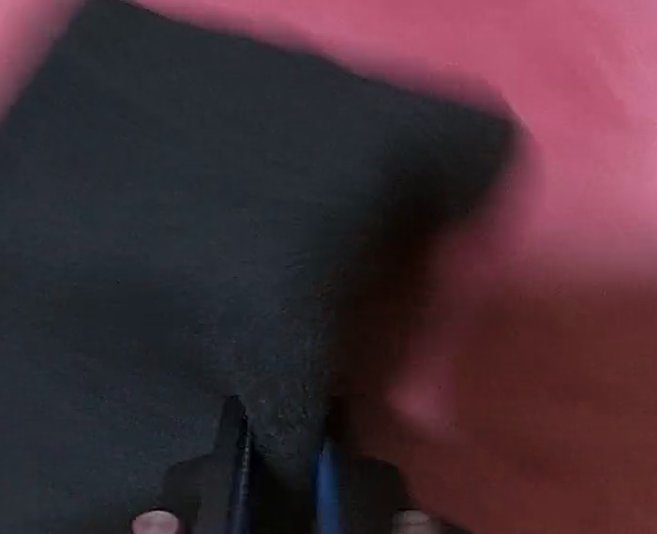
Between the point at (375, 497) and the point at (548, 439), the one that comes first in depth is the point at (375, 497).
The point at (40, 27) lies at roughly 211 millimeters from the camera.
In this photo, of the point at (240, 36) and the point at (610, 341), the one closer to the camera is the point at (610, 341).
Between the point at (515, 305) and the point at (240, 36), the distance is 114 millimeters.
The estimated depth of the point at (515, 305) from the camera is 134 millimeters.
